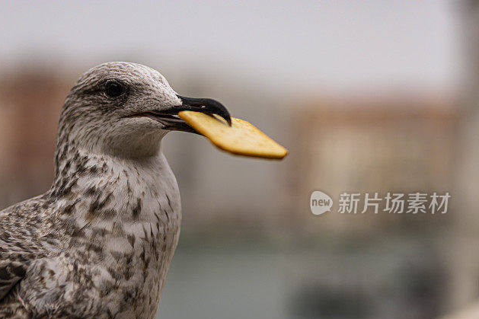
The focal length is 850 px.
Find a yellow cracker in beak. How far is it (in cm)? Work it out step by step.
Position in the image: (234, 135)
Edges: (178, 114), (285, 155)
Apparent span = sqrt((285 - 178)^2 + (155 - 114)^2) = 115 px
Real span ≈ 8.3 cm
Depth = focal length * real span / apparent span = 850 * 8.3 / 115 = 61.3 cm
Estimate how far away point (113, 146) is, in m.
0.661
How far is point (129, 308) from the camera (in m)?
0.639
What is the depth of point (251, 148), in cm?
59.8
